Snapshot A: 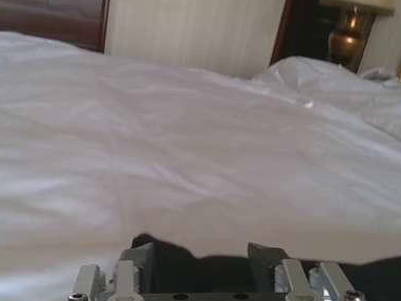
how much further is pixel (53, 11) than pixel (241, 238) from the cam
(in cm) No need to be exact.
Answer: 228 cm behind.
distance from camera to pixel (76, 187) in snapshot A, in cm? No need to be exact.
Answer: Depth: 43 cm.
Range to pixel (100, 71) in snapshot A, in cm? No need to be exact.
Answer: 107 cm.
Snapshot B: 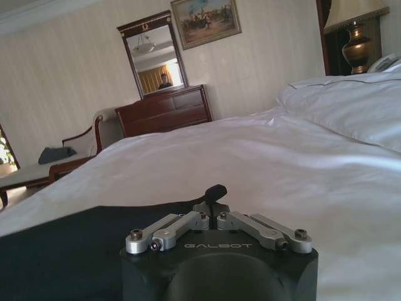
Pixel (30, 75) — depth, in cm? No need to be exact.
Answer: The depth is 357 cm.
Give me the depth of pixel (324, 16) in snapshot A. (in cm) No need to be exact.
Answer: Close to 361 cm.
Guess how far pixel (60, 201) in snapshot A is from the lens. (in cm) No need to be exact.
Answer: The camera is 40 cm from pixel (60, 201) in snapshot A.
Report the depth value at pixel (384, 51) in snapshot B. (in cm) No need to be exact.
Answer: It's roughly 198 cm from the lens.
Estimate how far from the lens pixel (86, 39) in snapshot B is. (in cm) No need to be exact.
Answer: Somewhere near 336 cm.
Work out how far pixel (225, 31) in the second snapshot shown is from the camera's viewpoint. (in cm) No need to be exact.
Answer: The camera is 316 cm from pixel (225, 31) in the second snapshot shown.
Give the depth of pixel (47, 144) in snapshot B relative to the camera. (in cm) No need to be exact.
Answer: 383 cm from the camera.
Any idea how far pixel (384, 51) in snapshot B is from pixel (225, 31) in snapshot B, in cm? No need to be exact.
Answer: Somewhere around 181 cm.
